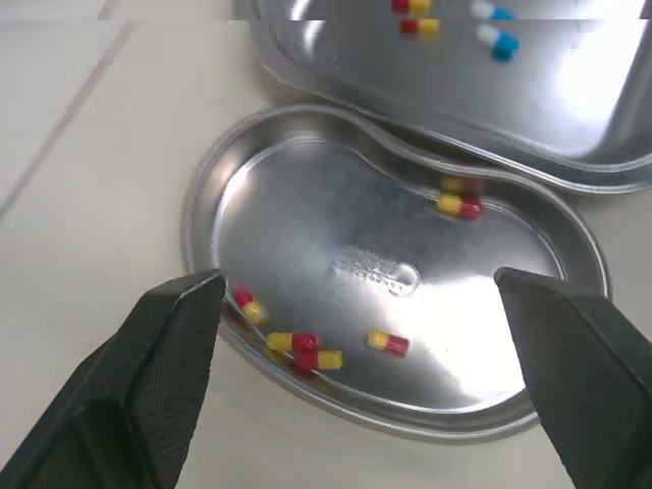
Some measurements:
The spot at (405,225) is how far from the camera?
18.2 centimetres
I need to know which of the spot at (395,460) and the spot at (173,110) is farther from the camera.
The spot at (173,110)
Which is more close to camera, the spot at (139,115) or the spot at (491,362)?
The spot at (491,362)
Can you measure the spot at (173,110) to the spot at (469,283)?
17.2 centimetres
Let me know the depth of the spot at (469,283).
17.2 centimetres
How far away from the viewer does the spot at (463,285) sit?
17.3 centimetres
